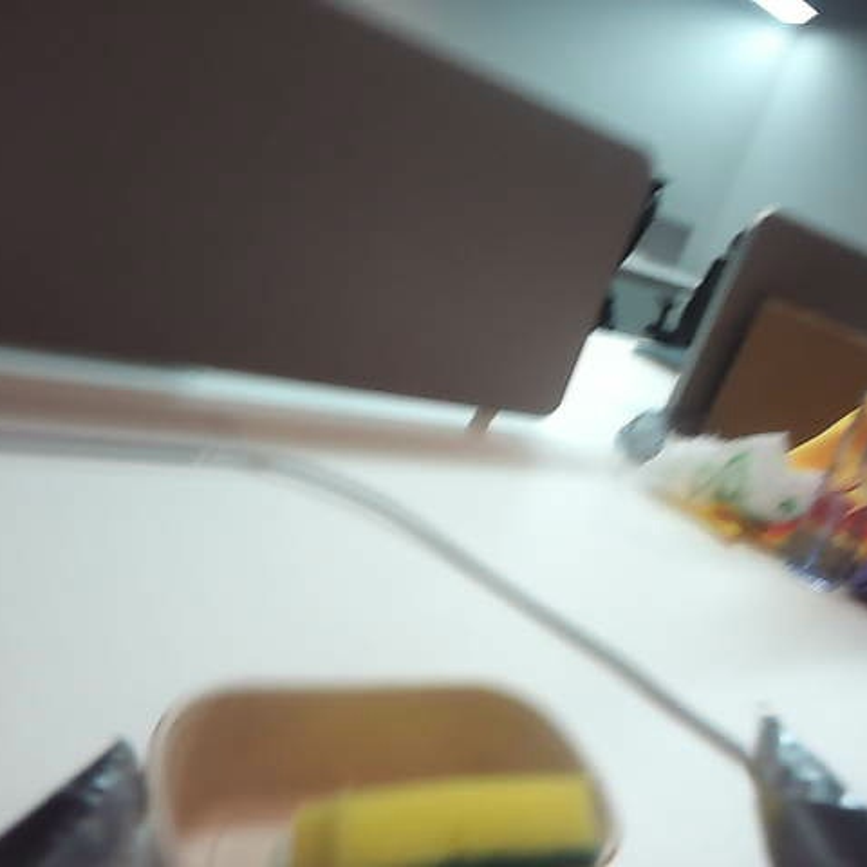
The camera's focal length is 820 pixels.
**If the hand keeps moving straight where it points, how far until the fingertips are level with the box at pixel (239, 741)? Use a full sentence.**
Measured along the approach axis, the fingertips are short of the box at pixel (239, 741) by 16.2 centimeters.

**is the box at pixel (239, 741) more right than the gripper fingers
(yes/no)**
no

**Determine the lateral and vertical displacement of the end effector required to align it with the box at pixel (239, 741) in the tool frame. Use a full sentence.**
To line the gripper up with the box at pixel (239, 741) in its own frame, it should move 10.5 centimeters left and 18.6 centimeters down.

